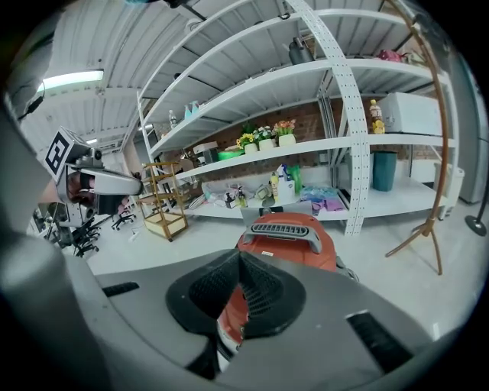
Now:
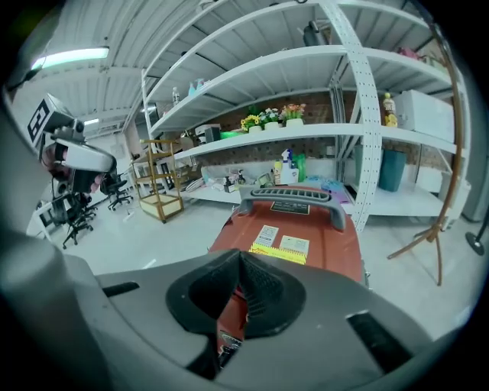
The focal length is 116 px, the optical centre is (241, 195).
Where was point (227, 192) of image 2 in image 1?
[229, 207]
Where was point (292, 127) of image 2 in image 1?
[284, 147]
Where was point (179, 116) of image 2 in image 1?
[177, 137]
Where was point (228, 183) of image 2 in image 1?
[229, 199]
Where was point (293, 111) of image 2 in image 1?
[285, 128]
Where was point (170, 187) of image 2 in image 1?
[172, 204]
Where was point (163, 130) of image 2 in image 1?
[162, 150]
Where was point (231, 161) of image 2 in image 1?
[229, 176]
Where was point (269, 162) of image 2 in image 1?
[266, 174]
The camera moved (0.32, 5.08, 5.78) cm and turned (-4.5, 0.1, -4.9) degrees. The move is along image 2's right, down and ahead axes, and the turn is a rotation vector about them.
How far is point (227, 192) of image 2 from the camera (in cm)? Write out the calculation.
Match in image 1: (229, 207)
Lens distortion: small
Without the rotation = (229, 207) rotated by (4.5, -0.1, 4.9) degrees = (228, 197)
Disparity in y = 197 - 192 = 5 px, too small to triangulate
Depth by eye ≈ 99.6 cm
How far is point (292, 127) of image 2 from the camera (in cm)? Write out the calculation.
Match in image 1: (284, 147)
Lens distortion: too large to triangulate
Depth by eye ≈ 51.5 cm
